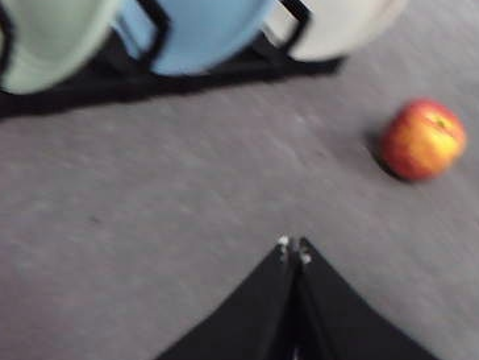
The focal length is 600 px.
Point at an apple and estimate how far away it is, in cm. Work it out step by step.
Position in the image: (423, 140)
Edge pixels: (394, 172), (449, 111)
Size in pixels = √((449 − 394)² + (172 − 111)²) = 82 px
Actual size ≈ 7.7 cm
Distance from the camera = focal length × actual size / size in pixels = 600 × 7.7 / 82 = 56.3 cm
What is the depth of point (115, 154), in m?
0.453
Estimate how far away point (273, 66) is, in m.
0.589
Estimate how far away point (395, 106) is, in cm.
66.3
